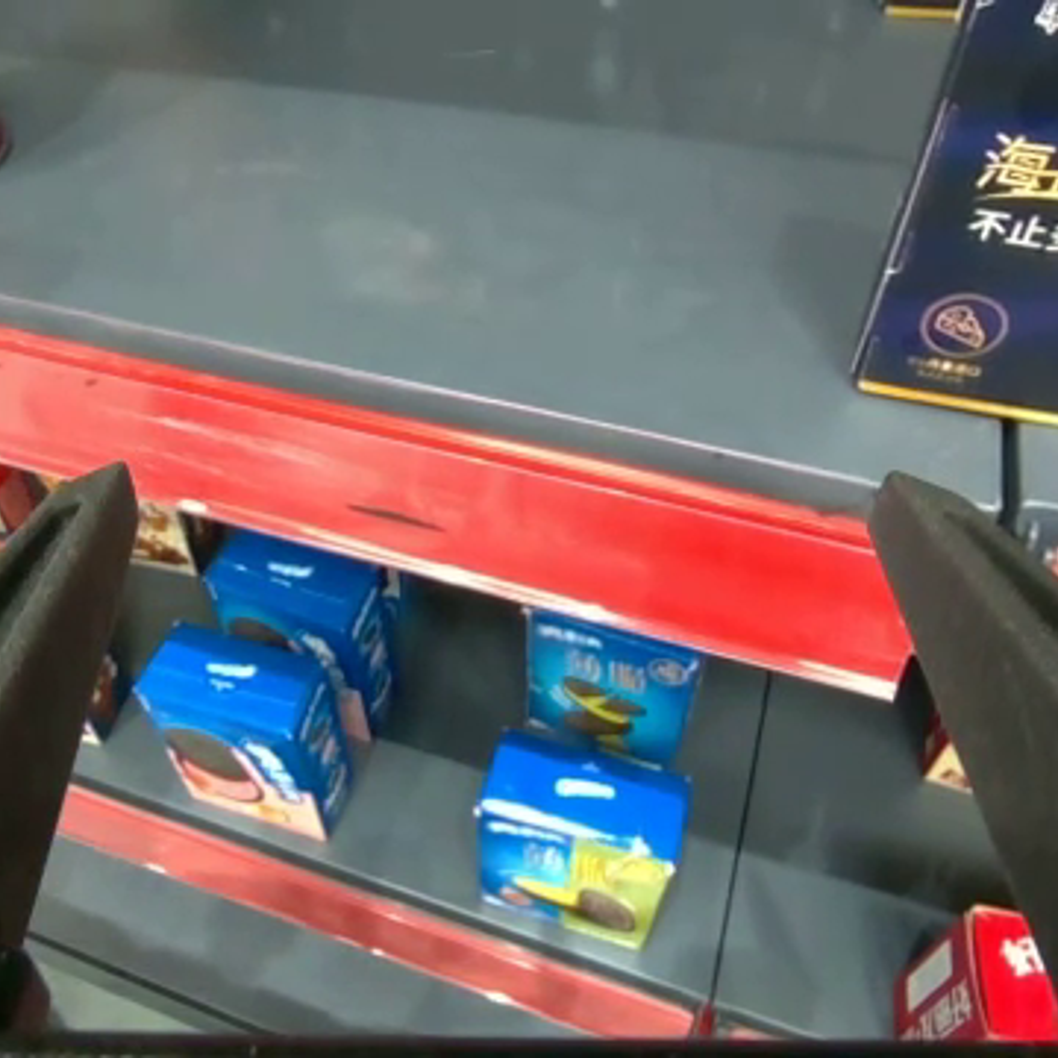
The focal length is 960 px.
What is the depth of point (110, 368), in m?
0.268
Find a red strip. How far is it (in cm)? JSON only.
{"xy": [462, 956], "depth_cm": 59.9}
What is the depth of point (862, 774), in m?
0.619
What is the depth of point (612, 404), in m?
0.241
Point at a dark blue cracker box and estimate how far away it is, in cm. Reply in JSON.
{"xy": [580, 812], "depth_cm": 47.9}
